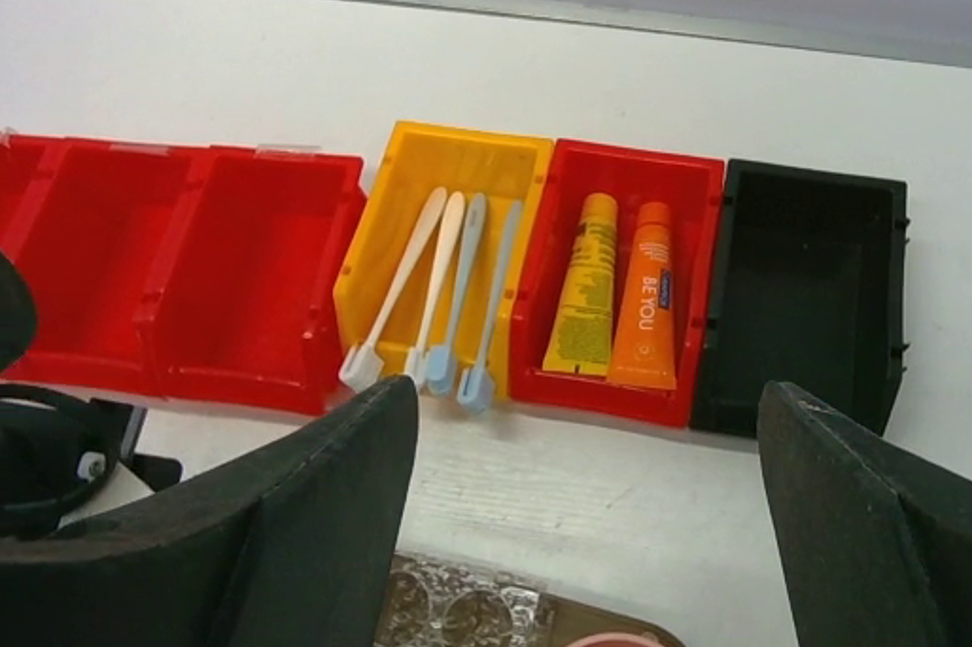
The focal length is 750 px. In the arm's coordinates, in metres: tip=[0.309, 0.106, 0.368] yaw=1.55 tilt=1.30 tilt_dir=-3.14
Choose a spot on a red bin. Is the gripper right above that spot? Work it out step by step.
Red bin: at (702, 269)
Going straight down, the gripper lands at: (637, 566)
Error right in the picture ≈ 0.047 m
Error up in the picture ≈ 0.175 m
Picture right, in the arm's axes = (cos(yaw), sin(yaw)) = (cos(1.55), sin(1.55)) = (0.021, 1.000)
Picture up, in the arm's axes = (-sin(yaw), cos(yaw)) = (-1.000, 0.021)
Move = error right × picture right + error up × picture up = 0.047 × (0.021, 1.000) + 0.175 × (-1.000, 0.021) = (-0.174, 0.051) m
Target = tip + move = (0.309, 0.106) + (-0.174, 0.051) = (0.135, 0.157) m
Distance to move = √((-0.174)² + 0.051²) = 0.181 m
Lined up (within 0.02 m)? 0.181 ≥ 0.02, so no
